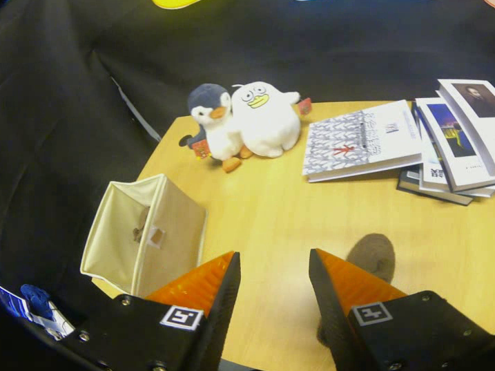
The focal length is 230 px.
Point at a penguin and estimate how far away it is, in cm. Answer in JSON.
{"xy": [268, 121], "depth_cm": 49.3}
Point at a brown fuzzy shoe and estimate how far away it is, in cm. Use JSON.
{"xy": [372, 254], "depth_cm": 28.9}
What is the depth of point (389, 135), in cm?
40.1
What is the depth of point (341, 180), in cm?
47.1
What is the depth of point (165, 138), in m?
0.812
